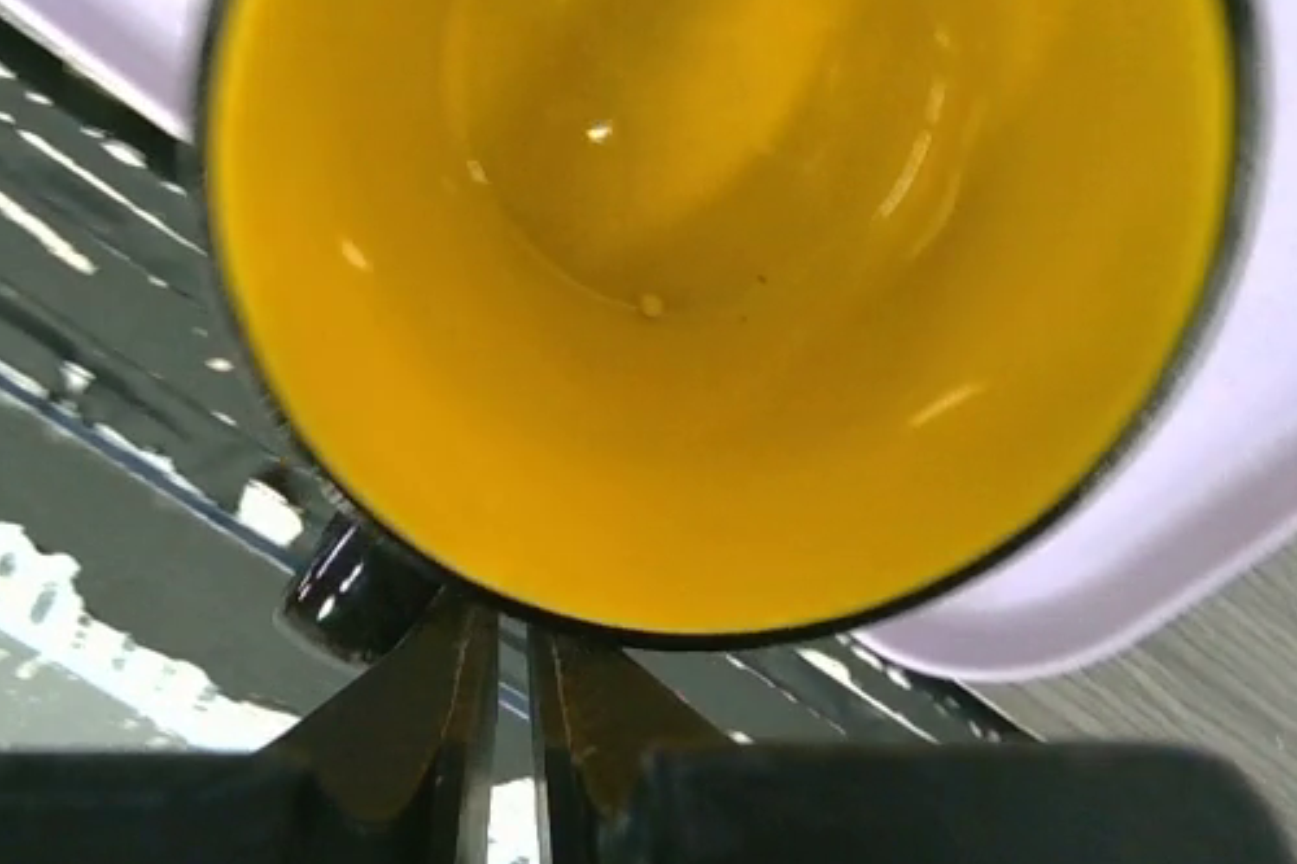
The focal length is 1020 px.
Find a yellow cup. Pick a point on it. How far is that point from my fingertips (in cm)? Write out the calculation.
Where the fingertips would meet: at (510, 585), depth ≈ 14.9 cm
Yellow cup: at (727, 216), depth ≈ 15.8 cm
Forward = object depth - fingertip depth = 15.8 - 14.9 = 0.9 cm
Right of the fingertips ≈ 3.3 cm
Down from the fingertips ≈ -5.6 cm
Straight-line distance = √(forward² + right² + down²) = √(0.9² + 3.3² + (-5.6)²) = 6.6 cm
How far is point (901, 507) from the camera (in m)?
0.106
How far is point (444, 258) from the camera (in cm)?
13.6
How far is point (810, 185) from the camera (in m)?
0.151
